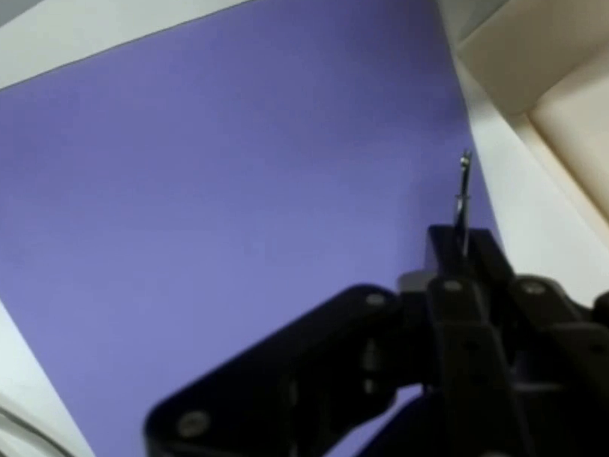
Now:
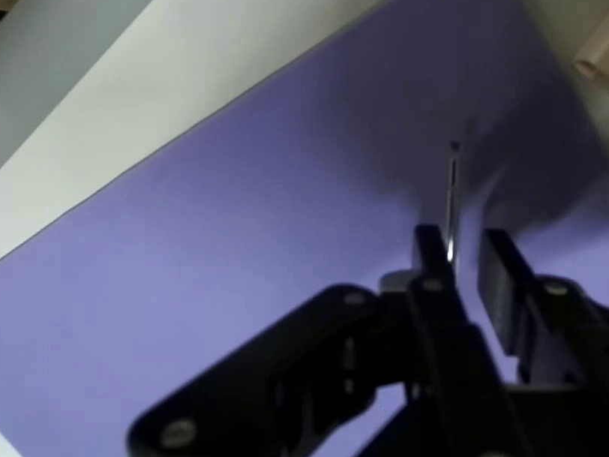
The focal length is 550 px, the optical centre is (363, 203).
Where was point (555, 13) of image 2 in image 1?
[452, 11]
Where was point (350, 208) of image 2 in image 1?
[282, 115]
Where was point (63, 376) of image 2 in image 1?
[25, 197]
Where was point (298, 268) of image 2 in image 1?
[233, 151]
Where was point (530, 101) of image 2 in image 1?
[423, 68]
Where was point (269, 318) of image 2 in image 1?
[203, 185]
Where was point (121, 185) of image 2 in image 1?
[110, 55]
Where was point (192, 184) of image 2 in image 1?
[167, 68]
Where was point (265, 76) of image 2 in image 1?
[241, 1]
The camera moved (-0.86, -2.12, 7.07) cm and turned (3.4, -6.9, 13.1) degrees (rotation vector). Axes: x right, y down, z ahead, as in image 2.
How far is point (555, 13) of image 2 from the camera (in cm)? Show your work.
Match in image 1: (452, 11)
Lens distortion: small
Corrected for the turn = (452, 11) rotated by (-3.4, 6.9, -13.1) degrees = (476, 20)
Parallax in x = 476 - 555 = -79 px
Pixels from centre = 476 - 363 = 113 px
Depth = (focal length × move right - pixels from centre × move ahead) / parallax = (550 × (-0.86) - 113 × 7.07) / (-79) = (-473 - 798.91) / (-79) = -1271.91 / (-79) = 16.1 cm
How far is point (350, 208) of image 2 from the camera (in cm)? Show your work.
Match in image 1: (282, 115)
Lens distortion: small
Corrected for the turn = (282, 115) rotated by (-3.4, 6.9, -13.1) degrees = (335, 162)
Parallax in y = 162 - 208 = -46 px
Pixels from centre = 162 - 203 = -41 px
Depth = (focal length × move down - pixels from centre × move ahead) / parallax = (550 × (-2.12) - (-41) × 7.07) / (-46) = (-1166 - (-289.87)) / (-46) = -876.13 / (-46) = 19.0 cm
